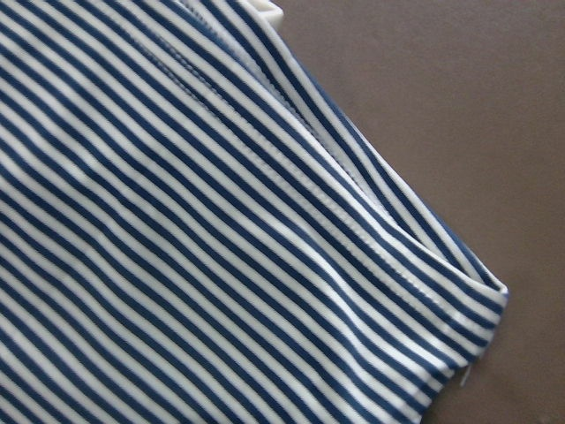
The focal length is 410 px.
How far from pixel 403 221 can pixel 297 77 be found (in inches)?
2.72

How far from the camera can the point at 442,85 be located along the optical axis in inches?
6.42

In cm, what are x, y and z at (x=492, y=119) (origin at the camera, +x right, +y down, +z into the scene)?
(8.3, -3.6, 16.3)

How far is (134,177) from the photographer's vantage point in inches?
6.20

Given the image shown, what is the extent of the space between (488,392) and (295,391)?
72mm

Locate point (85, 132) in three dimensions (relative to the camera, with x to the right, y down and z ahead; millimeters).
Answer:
(-77, -31, 159)

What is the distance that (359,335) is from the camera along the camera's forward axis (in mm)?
152

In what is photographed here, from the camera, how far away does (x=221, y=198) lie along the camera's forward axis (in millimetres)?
154

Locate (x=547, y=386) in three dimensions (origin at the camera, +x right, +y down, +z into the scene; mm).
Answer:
(99, 66, 153)

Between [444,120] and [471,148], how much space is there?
16mm

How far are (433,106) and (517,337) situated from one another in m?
0.094

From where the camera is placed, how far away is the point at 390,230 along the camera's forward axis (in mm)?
154

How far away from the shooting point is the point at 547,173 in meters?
0.162

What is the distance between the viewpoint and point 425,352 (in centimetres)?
15.1

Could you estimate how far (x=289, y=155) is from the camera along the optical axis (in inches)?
6.07

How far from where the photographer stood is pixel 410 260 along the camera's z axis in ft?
0.501

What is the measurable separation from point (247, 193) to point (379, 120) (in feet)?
0.194

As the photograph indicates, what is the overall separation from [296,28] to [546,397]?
0.559 feet
